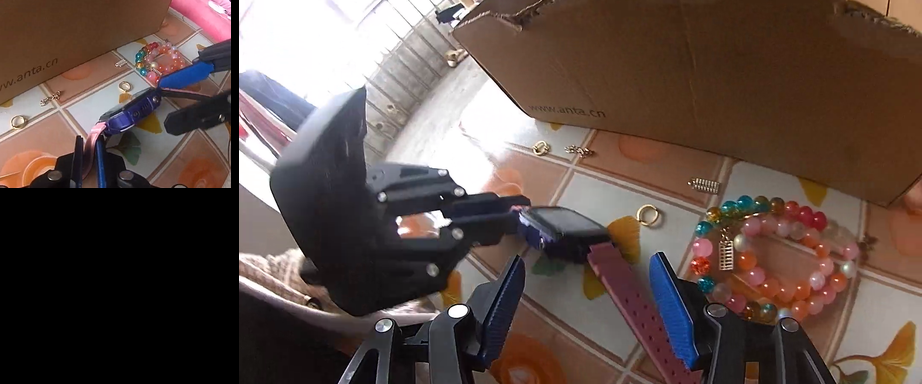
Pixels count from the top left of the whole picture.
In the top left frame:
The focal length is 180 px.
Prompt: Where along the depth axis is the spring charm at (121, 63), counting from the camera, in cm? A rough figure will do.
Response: 20 cm

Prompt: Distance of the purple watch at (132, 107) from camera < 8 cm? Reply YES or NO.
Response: NO

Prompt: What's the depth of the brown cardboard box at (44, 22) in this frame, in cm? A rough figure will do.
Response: 11 cm

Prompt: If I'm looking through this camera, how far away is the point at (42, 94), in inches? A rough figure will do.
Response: 6 in

